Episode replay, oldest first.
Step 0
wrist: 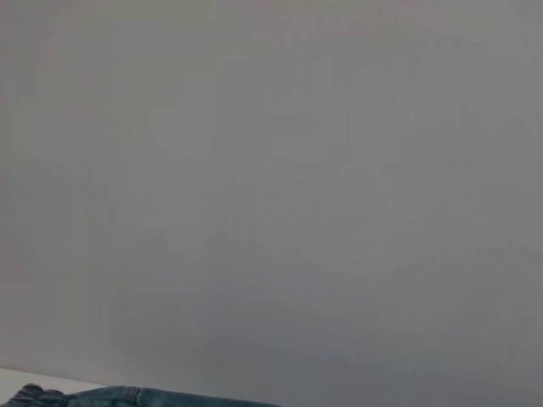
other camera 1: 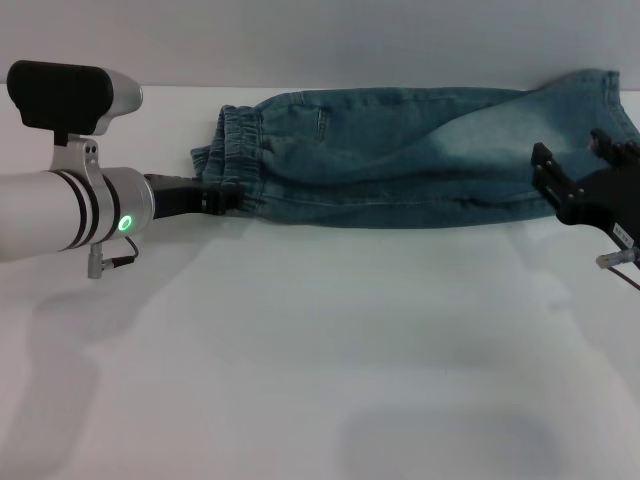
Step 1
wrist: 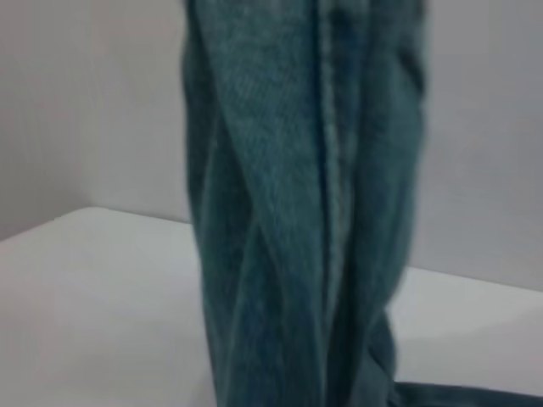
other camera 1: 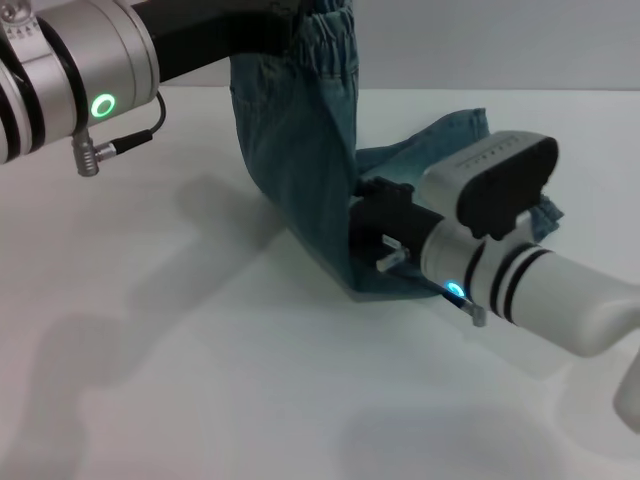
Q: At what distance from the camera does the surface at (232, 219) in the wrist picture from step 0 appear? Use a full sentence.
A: The depth of the surface at (232, 219) in the wrist picture from step 0 is 17.9 inches.
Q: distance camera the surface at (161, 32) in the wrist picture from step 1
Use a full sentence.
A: The photo places the surface at (161, 32) in the wrist picture from step 1 at a depth of 20.3 inches.
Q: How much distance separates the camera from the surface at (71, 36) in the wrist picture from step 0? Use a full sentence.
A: The camera is separated from the surface at (71, 36) in the wrist picture from step 0 by 17.6 inches.
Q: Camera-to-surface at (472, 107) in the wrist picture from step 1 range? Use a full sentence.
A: From where the picture was taken, the surface at (472, 107) in the wrist picture from step 1 is about 13.9 inches away.
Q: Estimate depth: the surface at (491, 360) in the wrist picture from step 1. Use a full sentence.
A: Judging by eye, the surface at (491, 360) in the wrist picture from step 1 is 13.1 inches from the camera.
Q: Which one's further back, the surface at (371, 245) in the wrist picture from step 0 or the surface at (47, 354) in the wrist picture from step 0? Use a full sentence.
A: Of the surface at (371, 245) in the wrist picture from step 0 and the surface at (47, 354) in the wrist picture from step 0, the more remote from the camera is the surface at (47, 354) in the wrist picture from step 0.
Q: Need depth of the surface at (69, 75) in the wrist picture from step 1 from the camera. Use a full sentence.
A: The surface at (69, 75) in the wrist picture from step 1 is at a depth of 24.5 inches.
